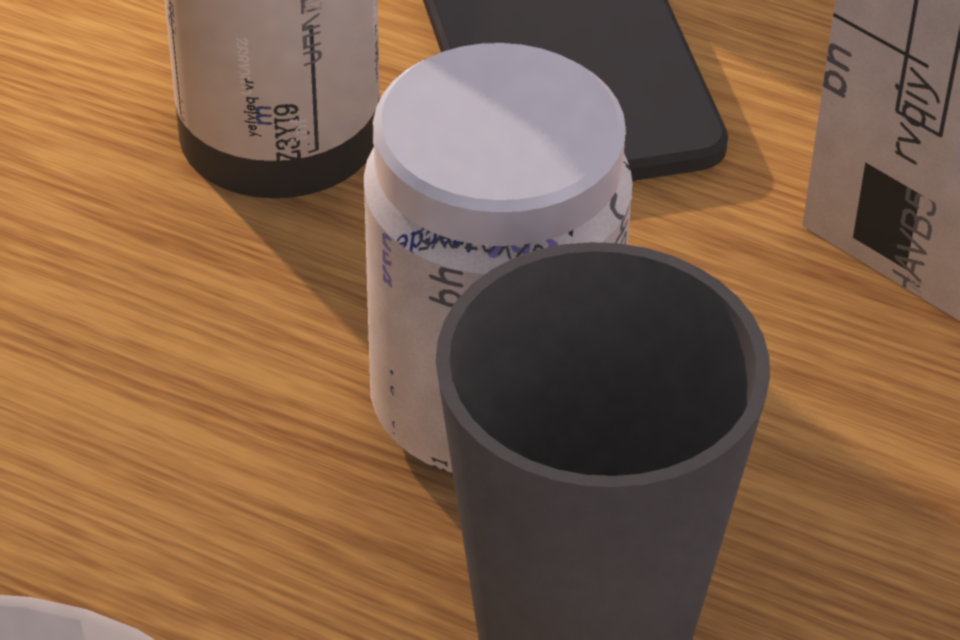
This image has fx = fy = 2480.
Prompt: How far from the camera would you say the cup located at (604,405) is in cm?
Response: 59.0 cm from the camera.

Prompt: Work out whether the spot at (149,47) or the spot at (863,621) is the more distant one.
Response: The more distant is the spot at (149,47).

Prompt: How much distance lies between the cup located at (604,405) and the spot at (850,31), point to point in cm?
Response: I'd say 13.8 cm.

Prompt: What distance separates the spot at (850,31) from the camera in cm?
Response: Close to 66.0 cm.

